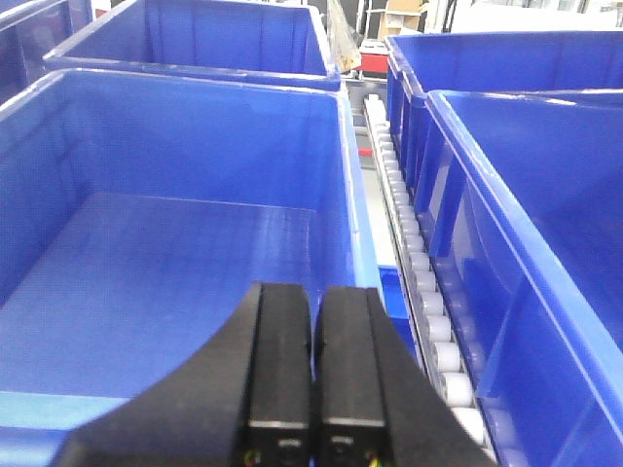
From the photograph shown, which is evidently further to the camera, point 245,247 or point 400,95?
point 400,95

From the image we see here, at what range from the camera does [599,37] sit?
86.3 centimetres

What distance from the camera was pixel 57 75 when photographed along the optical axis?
20.39 inches

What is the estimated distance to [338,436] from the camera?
0.252ft

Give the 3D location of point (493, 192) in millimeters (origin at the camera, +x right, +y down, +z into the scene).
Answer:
(154, -16, 383)

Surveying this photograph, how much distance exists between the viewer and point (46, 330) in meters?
0.428

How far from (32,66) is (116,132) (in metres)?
0.348

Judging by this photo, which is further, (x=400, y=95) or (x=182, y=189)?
(x=400, y=95)

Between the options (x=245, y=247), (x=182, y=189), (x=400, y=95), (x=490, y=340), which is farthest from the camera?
(x=400, y=95)

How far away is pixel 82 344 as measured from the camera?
1.372ft

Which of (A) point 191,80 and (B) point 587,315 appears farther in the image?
(A) point 191,80

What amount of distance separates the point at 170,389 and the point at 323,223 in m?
0.457

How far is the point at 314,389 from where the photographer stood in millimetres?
85

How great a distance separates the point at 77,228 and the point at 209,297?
191 millimetres

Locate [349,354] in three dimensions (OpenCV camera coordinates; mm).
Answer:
(10, 28, 93)

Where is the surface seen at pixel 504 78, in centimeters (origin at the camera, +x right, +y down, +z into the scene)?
(38.4, -25.1, 90.2)

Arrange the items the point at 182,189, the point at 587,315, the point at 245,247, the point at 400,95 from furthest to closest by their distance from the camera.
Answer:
1. the point at 400,95
2. the point at 182,189
3. the point at 245,247
4. the point at 587,315

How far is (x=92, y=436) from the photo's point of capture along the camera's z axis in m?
0.061

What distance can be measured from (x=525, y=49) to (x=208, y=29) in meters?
0.607

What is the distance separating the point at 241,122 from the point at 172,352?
27.2 cm

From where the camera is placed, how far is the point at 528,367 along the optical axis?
33.2 cm

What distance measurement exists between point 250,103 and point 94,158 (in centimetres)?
20.1

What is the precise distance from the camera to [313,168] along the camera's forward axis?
0.588m
